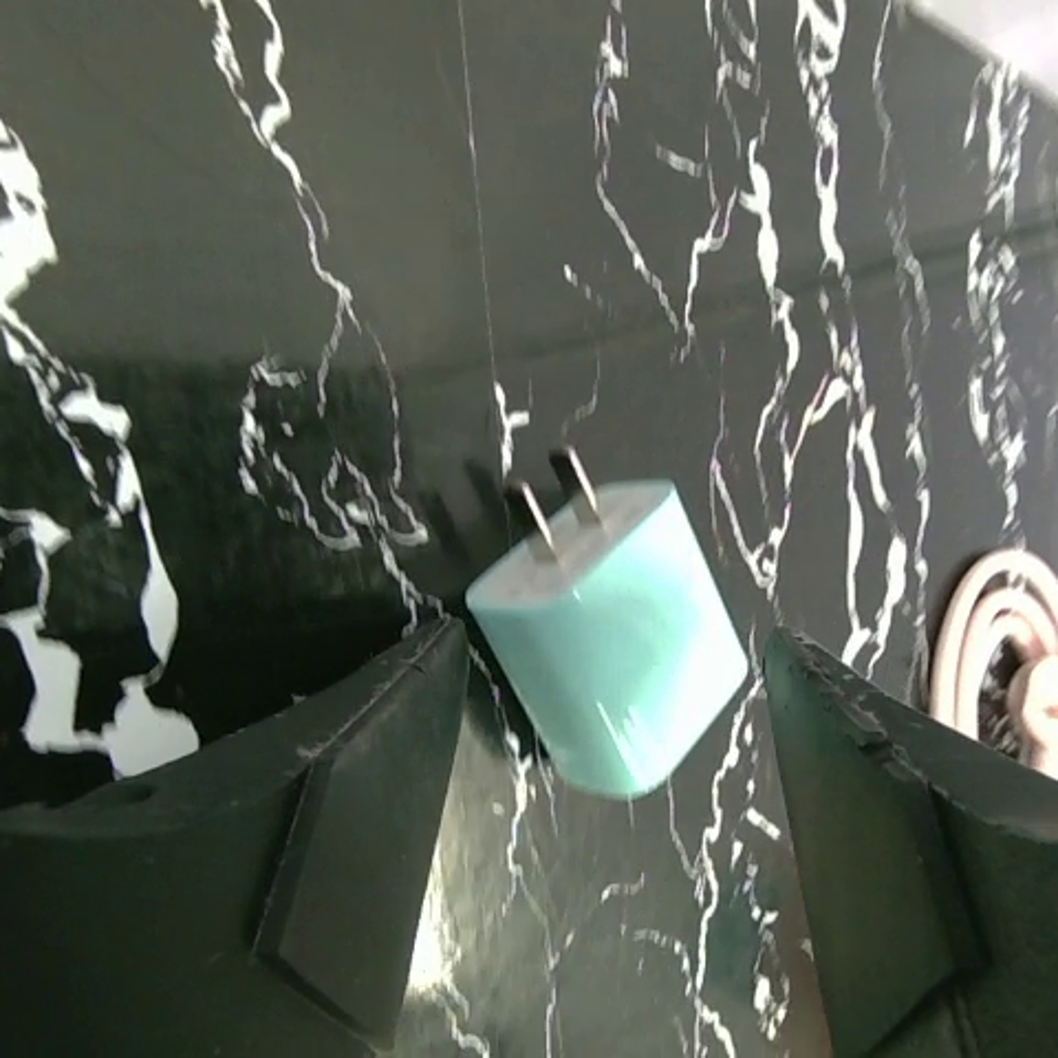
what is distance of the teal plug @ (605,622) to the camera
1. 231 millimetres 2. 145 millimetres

2

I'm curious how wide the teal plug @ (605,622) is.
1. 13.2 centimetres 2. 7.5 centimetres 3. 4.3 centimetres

3

